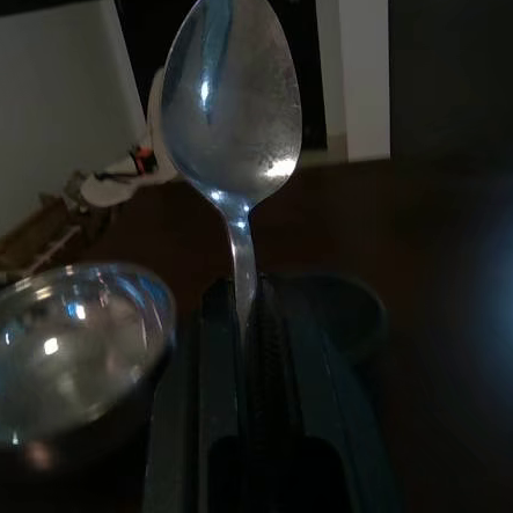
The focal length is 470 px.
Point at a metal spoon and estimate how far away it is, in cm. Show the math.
Location: (231, 110)
Edge pixels: (179, 171), (296, 159)
Apparent size = √((296 - 179)² + (171 - 159)²) = 118 px
Physical size ≈ 3.2 cm
Distance from the camera = focal length · physical size / apparent size = 470 · 3.2 / 118 = 12.7 cm
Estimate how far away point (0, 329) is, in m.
0.328
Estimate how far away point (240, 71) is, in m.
0.124
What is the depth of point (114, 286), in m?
0.338
